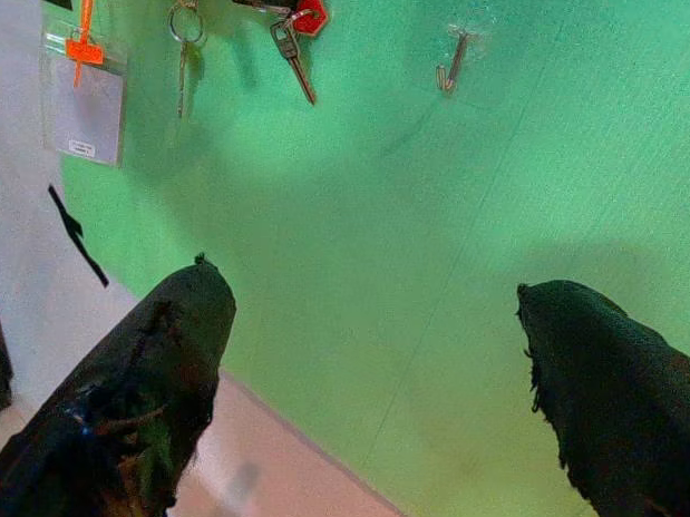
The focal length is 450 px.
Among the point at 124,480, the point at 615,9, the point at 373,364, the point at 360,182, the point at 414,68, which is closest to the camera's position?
the point at 124,480

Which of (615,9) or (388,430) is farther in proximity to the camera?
(388,430)

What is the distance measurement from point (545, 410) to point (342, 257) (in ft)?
0.542

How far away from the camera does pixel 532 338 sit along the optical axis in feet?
0.316

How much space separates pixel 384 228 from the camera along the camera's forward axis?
225mm

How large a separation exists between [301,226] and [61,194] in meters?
0.277

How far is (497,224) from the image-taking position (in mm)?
192

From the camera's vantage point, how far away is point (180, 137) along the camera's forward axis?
28.6 centimetres

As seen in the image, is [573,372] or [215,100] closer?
[573,372]

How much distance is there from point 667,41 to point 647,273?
0.079 metres

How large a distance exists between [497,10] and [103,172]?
12.13 inches

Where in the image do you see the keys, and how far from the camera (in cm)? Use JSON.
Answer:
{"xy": [288, 49], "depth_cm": 21.5}

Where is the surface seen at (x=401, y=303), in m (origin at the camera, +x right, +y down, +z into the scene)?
(0.029, 0.023, 0.234)

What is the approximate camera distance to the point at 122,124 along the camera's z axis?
0.312 m

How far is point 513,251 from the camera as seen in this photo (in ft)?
0.631

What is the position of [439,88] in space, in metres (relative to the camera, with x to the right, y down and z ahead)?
(0.039, -0.071, 0.187)

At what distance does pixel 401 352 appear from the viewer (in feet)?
0.801

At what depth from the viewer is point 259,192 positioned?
0.866ft
